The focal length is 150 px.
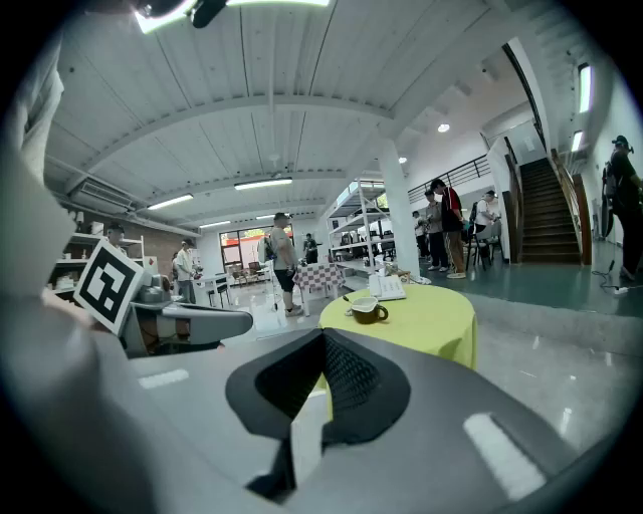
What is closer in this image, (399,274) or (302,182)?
(399,274)

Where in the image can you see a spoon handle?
(346, 298)

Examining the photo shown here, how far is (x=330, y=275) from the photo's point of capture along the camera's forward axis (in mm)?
2266

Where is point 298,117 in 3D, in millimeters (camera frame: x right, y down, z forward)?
(-338, -1861, 1644)

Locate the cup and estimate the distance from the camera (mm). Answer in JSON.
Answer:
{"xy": [369, 311], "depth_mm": 461}

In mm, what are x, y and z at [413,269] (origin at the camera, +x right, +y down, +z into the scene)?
(1274, 220, 1965)

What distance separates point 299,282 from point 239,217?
13.342 ft

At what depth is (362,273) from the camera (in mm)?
3818

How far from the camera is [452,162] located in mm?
4115

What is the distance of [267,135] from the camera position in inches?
73.29

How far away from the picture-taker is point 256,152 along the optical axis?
7.233 ft

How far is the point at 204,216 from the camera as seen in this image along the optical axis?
4228 millimetres

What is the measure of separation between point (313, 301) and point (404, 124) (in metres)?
3.30

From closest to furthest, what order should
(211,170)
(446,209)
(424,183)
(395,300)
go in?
(395,300) → (446,209) → (211,170) → (424,183)

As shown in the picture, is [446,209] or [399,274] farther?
[446,209]

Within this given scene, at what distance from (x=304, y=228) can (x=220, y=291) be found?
3.44 metres

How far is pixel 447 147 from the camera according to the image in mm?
4045

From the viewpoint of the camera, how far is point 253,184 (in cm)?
262.4

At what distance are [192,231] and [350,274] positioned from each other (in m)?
5.64
